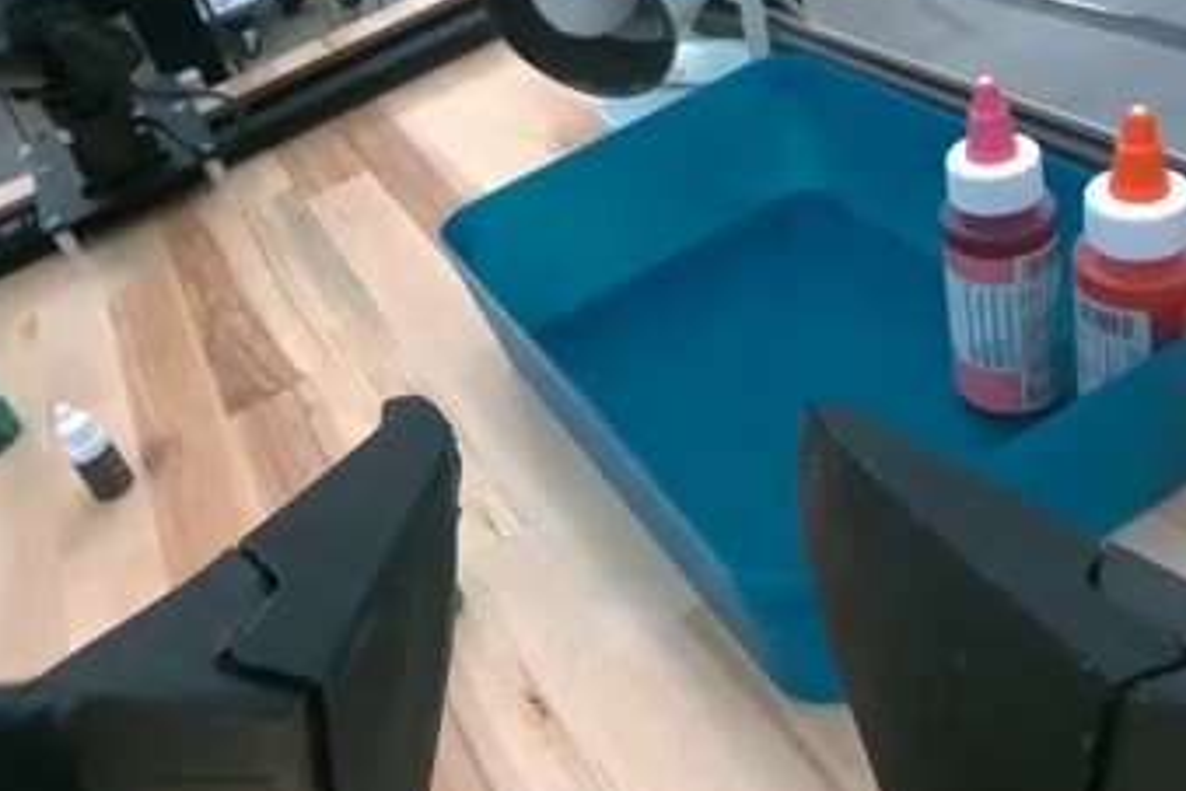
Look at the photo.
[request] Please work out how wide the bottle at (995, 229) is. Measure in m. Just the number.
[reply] 0.034
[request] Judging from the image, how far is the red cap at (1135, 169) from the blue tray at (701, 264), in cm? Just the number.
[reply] 23.3
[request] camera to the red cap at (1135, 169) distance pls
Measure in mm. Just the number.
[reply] 311
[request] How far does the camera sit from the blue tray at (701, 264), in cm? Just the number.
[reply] 52.6
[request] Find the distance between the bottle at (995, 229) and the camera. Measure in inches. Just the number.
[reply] 13.8
